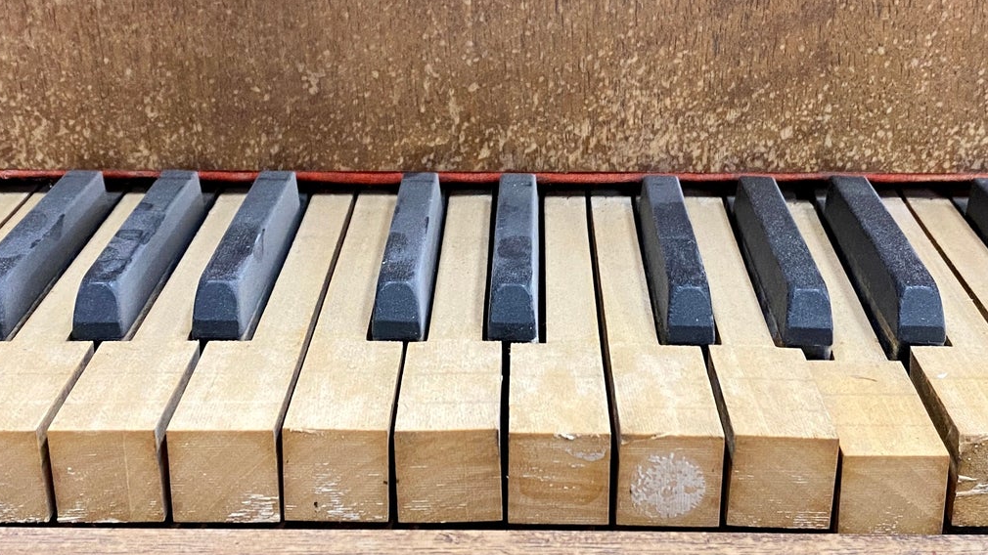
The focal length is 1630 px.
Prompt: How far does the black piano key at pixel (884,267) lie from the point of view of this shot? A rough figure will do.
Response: 41 centimeters.

